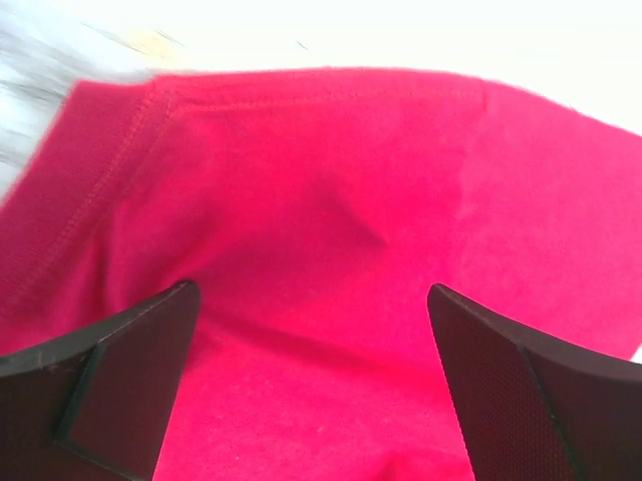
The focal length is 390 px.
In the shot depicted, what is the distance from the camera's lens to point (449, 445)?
0.201 meters

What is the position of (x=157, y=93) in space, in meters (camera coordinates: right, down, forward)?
(-0.047, -0.046, 0.120)

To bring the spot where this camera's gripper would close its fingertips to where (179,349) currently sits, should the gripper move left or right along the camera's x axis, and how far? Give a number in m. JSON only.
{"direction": "left", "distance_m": 0.044}

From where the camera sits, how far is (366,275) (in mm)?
164

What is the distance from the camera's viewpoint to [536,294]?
0.623ft

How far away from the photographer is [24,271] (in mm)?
123

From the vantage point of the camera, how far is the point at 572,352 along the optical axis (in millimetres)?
82

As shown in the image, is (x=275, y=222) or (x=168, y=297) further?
(x=275, y=222)

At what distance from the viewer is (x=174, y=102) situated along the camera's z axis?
4.79 inches

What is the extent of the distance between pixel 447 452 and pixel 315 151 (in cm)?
16.9

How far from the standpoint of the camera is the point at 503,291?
0.603 feet

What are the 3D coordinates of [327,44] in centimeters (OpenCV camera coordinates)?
(0.5, -6.8, 13.4)

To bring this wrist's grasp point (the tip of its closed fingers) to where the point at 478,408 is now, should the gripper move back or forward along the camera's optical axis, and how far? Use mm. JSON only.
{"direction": "back", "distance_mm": 46}

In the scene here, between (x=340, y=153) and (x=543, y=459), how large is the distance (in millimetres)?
107

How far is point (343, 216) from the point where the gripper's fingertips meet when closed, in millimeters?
32

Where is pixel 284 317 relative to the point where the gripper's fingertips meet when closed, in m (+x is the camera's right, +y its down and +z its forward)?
(-0.010, 0.012, 0.010)

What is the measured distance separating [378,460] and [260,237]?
13.0 centimetres

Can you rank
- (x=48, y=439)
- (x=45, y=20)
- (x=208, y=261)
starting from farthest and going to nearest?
(x=208, y=261)
(x=45, y=20)
(x=48, y=439)

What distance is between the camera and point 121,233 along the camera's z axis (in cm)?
13.0

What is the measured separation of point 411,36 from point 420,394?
15.5 centimetres

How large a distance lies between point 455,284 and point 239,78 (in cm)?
12.3

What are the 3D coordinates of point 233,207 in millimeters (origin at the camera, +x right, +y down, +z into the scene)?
(-28, -13, 140)

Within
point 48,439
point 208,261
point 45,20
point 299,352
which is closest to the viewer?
point 48,439

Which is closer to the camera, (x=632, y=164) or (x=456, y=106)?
(x=456, y=106)

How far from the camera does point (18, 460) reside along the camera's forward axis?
0.213 ft

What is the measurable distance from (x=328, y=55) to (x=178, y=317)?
0.103m

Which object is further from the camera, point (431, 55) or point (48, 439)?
point (431, 55)
